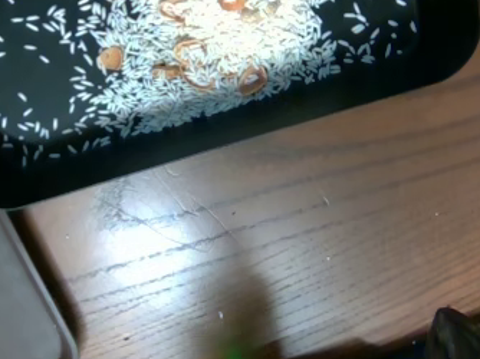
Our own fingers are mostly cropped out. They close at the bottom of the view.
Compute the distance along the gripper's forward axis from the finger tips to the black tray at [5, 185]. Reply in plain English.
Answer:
Projected onto the approach axis, the distance from the fingertips to the black tray at [5, 185] comes to 16.8 cm.
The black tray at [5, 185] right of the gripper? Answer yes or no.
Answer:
no
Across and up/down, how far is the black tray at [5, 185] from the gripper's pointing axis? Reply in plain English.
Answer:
In the gripper's own frame, pointing the fingers straight at the black tray at [5, 185] calls for a shift of 10.8 cm to the left and 4.4 cm down.
